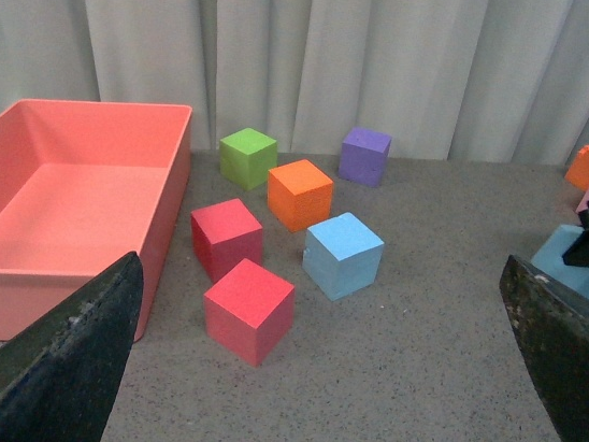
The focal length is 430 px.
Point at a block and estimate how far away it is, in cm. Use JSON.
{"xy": [249, 304], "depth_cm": 37.2}
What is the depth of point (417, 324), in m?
0.44
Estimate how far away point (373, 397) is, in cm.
36.8
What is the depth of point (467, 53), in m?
0.63
